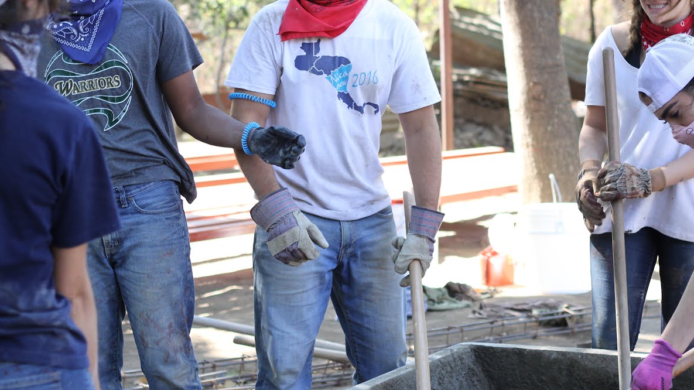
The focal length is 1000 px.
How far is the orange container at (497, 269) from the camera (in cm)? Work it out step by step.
Edges: (491, 246), (491, 286)
Real size ≈ 28.7 cm
Size in the image = 286 − 246 = 40 px
Depth = focal length × real size ÷ size in the image = 1000 × 28.7 ÷ 40 = 717.5 cm
